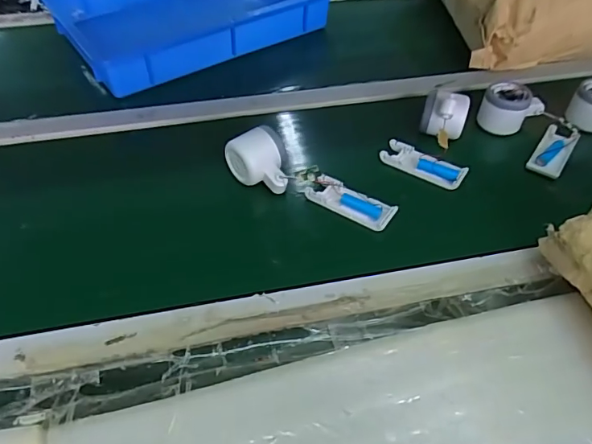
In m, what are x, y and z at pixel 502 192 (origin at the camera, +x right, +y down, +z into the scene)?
(0.254, -0.036, 0.575)

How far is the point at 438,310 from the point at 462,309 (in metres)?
0.024

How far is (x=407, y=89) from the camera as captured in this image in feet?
2.361

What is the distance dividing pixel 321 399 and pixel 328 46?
64.8cm

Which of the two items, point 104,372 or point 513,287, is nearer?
point 104,372

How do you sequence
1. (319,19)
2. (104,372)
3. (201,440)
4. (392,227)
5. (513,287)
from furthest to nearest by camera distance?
1. (319,19)
2. (392,227)
3. (513,287)
4. (104,372)
5. (201,440)

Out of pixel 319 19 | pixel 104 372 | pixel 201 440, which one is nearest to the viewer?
pixel 201 440

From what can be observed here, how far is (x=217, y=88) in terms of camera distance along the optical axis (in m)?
0.804

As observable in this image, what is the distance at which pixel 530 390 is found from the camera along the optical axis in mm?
392

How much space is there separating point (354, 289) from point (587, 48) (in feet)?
1.920

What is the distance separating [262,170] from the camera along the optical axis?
1.787 ft

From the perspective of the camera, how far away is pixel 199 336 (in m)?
0.429

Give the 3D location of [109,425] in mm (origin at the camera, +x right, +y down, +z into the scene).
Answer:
(-148, 162, 371)

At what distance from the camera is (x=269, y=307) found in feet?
1.488

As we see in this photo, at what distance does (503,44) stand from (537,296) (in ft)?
1.324

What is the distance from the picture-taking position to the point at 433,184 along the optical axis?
1.886 feet

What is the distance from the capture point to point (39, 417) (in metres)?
0.375

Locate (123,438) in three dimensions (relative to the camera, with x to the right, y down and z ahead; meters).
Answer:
(-0.135, 0.170, 0.366)

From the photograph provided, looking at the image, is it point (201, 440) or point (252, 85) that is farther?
point (252, 85)

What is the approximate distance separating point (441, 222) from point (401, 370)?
20.8 cm

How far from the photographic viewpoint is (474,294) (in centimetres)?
46.1

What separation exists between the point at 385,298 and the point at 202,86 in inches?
20.12

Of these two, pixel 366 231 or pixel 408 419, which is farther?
pixel 366 231
